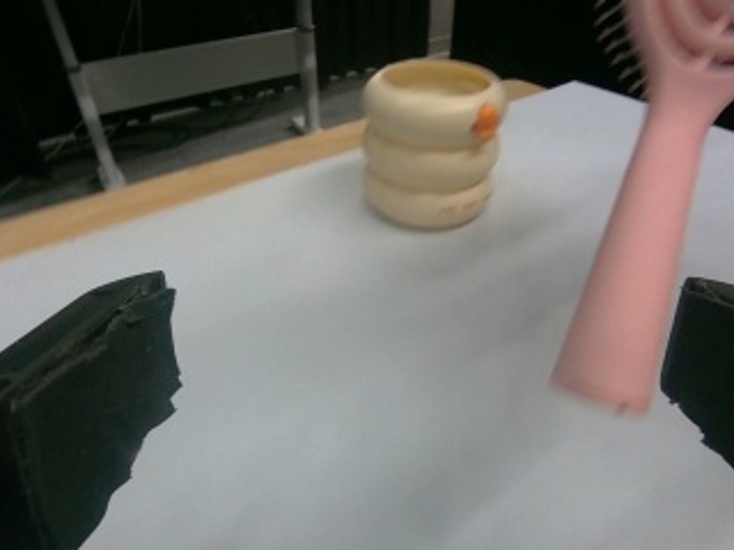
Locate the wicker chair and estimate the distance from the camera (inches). No wicker chair in view, so I can't say.
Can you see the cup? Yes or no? Yes
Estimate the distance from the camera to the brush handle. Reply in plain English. Estimated at 6.3 inches.
